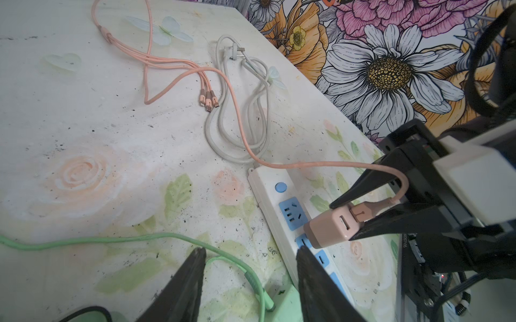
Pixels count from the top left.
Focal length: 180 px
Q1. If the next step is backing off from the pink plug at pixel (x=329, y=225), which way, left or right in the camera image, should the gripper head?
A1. Left

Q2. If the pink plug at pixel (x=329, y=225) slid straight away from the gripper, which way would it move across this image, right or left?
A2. Right

